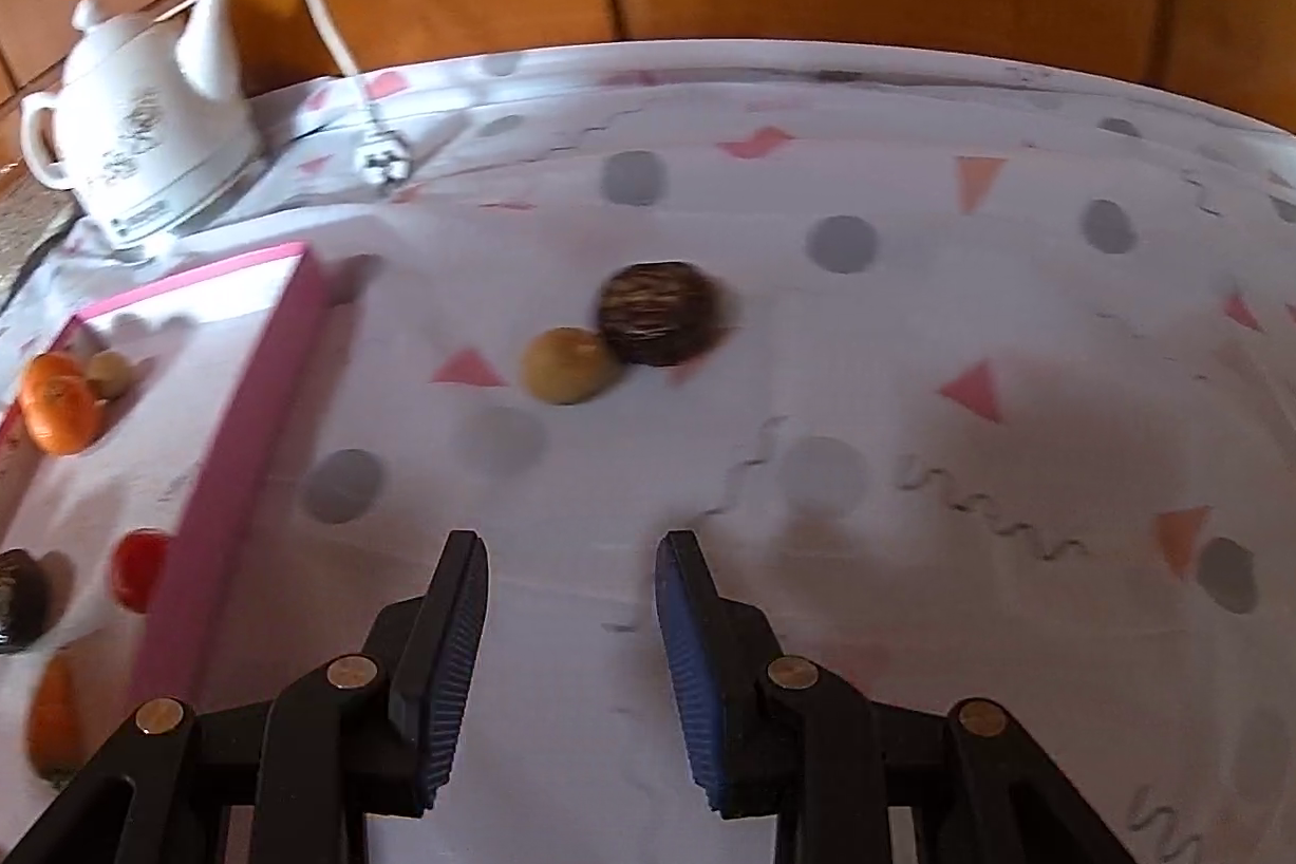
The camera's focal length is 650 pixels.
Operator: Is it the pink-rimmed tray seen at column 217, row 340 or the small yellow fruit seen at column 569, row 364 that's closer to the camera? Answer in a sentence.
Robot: The small yellow fruit is in front.
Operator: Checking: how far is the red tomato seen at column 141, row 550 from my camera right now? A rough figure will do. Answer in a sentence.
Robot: It's roughly 0.17 metres from the lens.
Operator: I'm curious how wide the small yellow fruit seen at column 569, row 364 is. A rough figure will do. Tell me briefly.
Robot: Close to 0.03 metres.
